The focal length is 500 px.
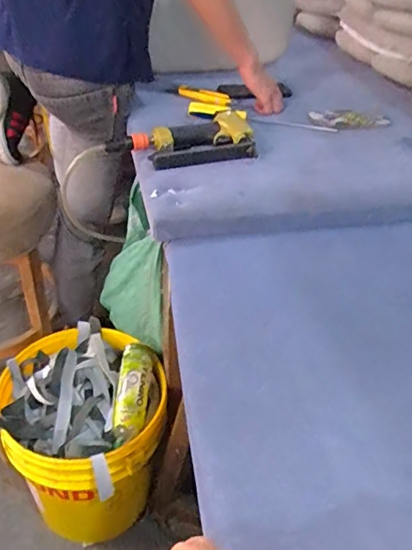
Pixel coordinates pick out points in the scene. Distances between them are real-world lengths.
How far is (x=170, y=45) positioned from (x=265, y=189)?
61.7cm

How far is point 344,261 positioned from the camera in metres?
0.693

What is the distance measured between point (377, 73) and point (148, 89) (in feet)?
1.968

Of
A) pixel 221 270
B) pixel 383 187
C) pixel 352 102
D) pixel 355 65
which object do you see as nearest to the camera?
pixel 221 270

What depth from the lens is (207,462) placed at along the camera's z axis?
47.5cm

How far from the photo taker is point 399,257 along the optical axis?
715 mm

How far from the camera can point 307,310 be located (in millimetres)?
623

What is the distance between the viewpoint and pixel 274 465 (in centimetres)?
47.3

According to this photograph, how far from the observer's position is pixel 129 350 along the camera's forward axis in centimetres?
102.7

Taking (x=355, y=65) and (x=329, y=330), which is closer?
(x=329, y=330)

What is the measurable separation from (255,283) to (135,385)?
1.410ft

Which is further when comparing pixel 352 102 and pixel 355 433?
pixel 352 102

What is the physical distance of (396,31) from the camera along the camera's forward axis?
1.149m

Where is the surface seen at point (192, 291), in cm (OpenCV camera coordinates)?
(-1.7, 2.2, 64.6)

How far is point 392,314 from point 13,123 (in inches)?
35.95

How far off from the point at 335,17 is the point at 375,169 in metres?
0.797

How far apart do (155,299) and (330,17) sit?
1.033 metres

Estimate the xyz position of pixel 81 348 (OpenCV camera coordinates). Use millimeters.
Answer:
(-275, 162, 1107)

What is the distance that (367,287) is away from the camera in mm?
657

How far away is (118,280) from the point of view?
102.7 cm

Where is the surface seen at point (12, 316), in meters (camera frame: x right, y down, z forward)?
(-0.670, 0.144, 1.729)

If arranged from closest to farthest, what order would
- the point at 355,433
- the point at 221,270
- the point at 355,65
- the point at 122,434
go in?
the point at 355,433, the point at 221,270, the point at 122,434, the point at 355,65

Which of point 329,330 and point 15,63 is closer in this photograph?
point 329,330
